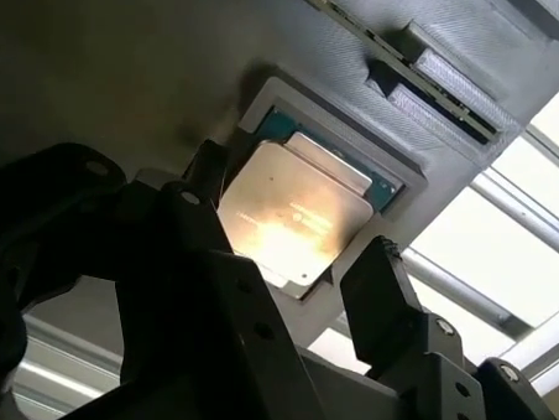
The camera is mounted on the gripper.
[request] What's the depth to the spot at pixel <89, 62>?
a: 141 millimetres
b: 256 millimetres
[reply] a
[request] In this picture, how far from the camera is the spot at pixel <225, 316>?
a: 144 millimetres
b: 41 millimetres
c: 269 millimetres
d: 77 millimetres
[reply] d
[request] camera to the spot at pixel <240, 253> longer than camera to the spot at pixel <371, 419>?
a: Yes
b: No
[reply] a
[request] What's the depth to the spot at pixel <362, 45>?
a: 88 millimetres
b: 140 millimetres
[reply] b
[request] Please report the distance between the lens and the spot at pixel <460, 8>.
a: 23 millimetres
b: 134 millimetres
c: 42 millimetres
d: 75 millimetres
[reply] b
